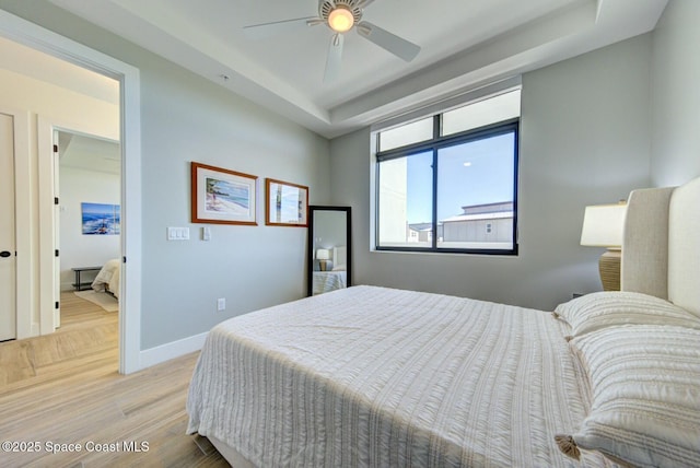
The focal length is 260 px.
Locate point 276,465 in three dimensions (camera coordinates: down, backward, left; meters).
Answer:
(0.82, -0.92, 0.26)

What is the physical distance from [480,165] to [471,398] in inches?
102

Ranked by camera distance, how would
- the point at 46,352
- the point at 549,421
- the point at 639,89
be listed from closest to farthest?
1. the point at 549,421
2. the point at 639,89
3. the point at 46,352

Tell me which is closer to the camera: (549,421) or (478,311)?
(549,421)

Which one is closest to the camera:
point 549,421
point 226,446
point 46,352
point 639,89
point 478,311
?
point 549,421

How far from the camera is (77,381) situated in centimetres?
196

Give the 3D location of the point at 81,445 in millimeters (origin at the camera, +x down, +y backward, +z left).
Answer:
(1120, -1372, 1421)

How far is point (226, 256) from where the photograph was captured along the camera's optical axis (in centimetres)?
279

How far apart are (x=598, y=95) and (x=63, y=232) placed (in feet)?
28.0

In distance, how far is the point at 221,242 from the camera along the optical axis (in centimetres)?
274

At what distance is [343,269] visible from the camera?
3742 millimetres

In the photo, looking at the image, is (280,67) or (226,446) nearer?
(226,446)

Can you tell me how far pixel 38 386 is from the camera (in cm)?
188

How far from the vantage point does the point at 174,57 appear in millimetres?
2291

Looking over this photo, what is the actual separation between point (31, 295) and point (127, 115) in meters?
2.34

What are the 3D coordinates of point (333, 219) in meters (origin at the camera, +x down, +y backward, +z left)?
(-0.22, -3.78, 0.25)

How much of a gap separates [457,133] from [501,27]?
0.98 meters

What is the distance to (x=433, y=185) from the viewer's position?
3.13 metres

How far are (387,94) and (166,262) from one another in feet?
9.36

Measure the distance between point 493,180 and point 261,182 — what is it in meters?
2.59

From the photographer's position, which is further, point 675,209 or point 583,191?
point 583,191

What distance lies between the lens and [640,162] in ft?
6.34

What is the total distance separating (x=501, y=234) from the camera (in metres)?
2.64
